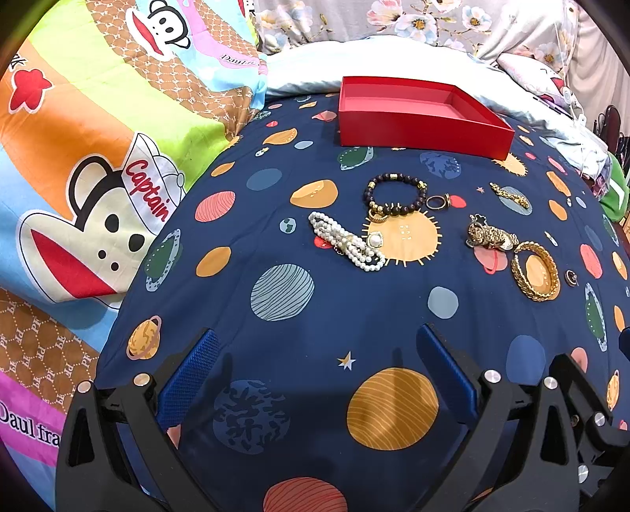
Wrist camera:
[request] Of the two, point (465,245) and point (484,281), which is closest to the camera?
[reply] Point (484,281).
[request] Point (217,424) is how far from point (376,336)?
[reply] Roughly 11.7 cm.
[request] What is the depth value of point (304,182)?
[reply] Roughly 24.5 cm.
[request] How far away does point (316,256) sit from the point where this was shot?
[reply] Roughly 18.7 cm.
